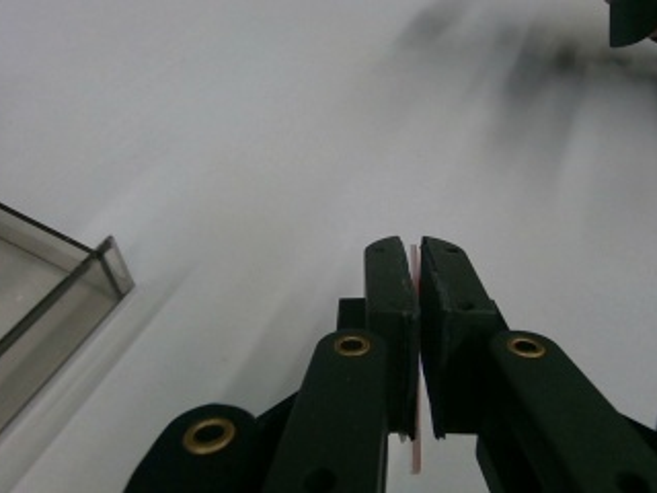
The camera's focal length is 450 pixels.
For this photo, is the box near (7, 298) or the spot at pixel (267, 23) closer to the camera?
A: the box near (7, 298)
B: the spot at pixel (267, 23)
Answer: A
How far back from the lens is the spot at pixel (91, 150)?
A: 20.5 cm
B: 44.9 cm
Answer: A
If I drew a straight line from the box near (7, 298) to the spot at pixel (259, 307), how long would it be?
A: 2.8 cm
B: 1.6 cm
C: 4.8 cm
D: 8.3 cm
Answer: D
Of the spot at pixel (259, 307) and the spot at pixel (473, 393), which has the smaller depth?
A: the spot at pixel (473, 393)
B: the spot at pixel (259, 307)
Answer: A
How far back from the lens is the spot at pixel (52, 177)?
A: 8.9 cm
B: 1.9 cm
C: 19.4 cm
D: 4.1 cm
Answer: C
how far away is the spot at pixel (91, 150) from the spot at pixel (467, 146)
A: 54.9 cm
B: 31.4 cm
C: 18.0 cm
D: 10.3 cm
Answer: C
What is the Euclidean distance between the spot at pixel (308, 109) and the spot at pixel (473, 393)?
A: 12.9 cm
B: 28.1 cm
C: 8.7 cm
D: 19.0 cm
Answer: D
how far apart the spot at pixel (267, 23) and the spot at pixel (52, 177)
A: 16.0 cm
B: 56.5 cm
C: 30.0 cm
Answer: A
